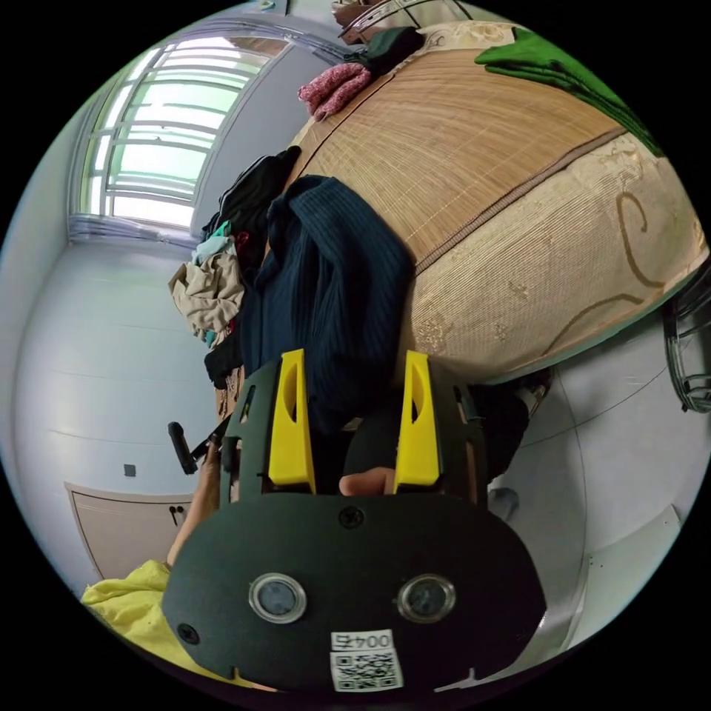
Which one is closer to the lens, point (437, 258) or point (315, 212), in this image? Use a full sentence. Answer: Between point (437, 258) and point (315, 212), the one closer to the camera is point (437, 258).
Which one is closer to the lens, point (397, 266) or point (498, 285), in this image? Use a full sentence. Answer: Between point (397, 266) and point (498, 285), the one closer to the camera is point (498, 285).
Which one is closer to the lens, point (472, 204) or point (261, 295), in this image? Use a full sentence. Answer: Between point (472, 204) and point (261, 295), the one closer to the camera is point (472, 204).
